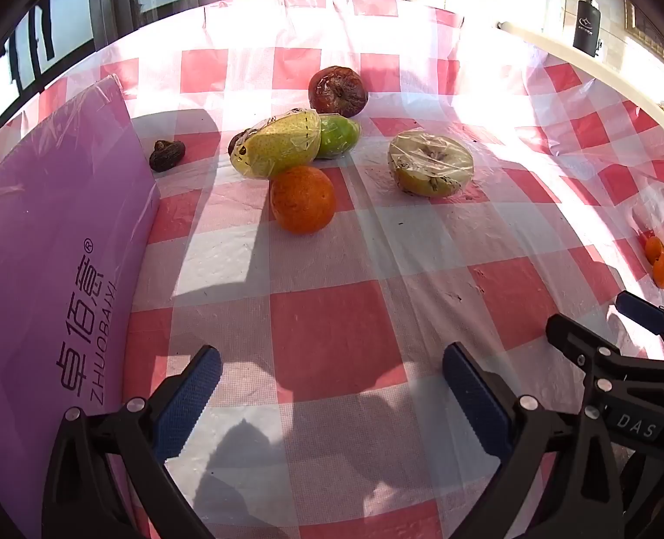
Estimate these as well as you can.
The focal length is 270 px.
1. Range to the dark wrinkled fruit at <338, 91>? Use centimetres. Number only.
23.3
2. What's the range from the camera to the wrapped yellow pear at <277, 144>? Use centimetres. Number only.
13.0
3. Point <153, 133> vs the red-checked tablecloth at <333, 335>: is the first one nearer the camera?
no
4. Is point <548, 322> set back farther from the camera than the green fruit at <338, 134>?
no
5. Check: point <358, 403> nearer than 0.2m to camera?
yes
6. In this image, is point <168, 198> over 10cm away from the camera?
yes
